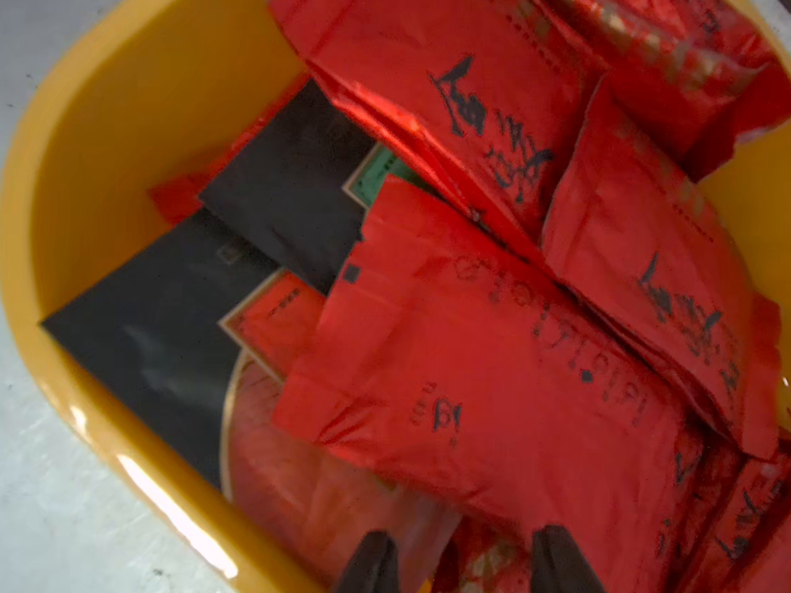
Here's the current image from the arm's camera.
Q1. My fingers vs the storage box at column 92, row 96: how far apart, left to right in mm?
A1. Left: 70 millimetres

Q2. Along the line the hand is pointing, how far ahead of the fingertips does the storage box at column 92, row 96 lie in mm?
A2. 30 millimetres

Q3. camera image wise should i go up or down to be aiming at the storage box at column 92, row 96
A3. Up

